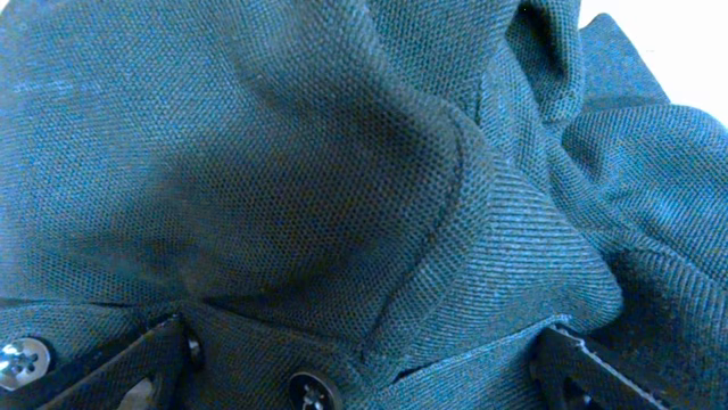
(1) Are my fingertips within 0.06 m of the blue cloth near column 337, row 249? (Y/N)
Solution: Y
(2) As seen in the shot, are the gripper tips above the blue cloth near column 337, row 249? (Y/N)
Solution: N
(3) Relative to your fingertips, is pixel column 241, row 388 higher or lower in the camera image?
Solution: lower
